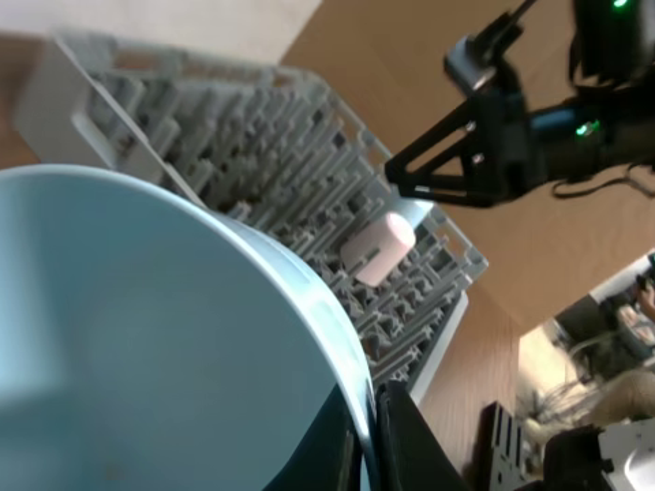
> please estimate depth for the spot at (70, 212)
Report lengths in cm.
around 12.1 cm
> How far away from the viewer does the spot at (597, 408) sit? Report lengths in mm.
around 1888 mm
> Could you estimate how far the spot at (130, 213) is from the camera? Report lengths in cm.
around 11.9 cm
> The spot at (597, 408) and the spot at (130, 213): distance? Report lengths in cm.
around 230.7 cm
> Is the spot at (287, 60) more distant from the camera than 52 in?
no
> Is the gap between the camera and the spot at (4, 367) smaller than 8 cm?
no
